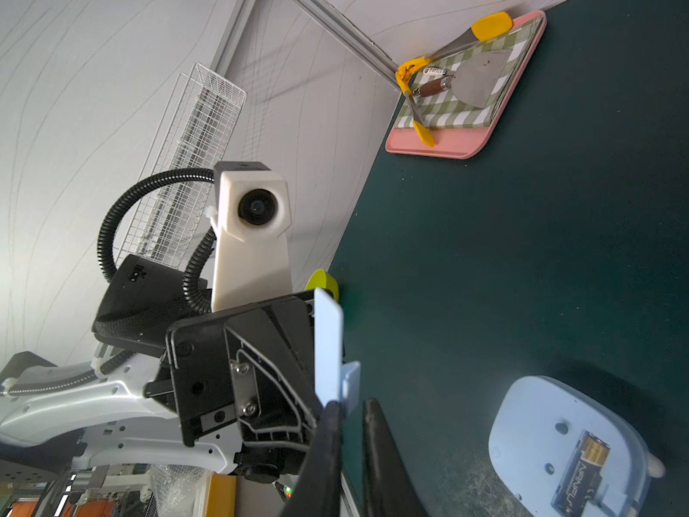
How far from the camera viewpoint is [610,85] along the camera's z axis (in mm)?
317

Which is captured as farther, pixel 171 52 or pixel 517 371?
pixel 171 52

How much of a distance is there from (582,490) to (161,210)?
693mm

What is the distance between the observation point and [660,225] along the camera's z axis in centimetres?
24.4

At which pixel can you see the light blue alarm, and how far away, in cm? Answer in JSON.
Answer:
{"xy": [550, 443], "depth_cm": 22.5}

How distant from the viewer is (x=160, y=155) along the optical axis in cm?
56.8

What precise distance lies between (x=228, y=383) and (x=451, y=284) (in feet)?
1.06

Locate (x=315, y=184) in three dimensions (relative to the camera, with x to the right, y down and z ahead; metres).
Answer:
(-0.071, -0.171, 0.708)

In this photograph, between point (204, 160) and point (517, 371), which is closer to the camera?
point (517, 371)

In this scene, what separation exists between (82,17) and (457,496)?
0.87 metres

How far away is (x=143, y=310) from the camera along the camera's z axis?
0.671ft

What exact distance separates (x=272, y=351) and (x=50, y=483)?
16.53 inches

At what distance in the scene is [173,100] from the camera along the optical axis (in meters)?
0.56

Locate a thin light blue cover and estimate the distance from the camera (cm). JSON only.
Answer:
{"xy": [327, 345], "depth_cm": 9.2}

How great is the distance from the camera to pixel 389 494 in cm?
6.1

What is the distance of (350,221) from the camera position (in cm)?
72.6

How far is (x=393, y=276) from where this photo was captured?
20.09 inches

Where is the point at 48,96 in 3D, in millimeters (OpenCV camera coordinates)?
(-527, -268, 508)

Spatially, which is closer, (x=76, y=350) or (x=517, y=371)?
(x=517, y=371)
